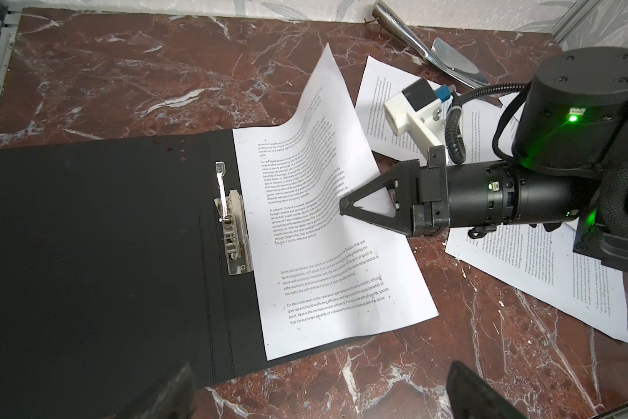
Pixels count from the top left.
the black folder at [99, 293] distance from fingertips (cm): 30
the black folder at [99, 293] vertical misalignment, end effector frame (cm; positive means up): -10
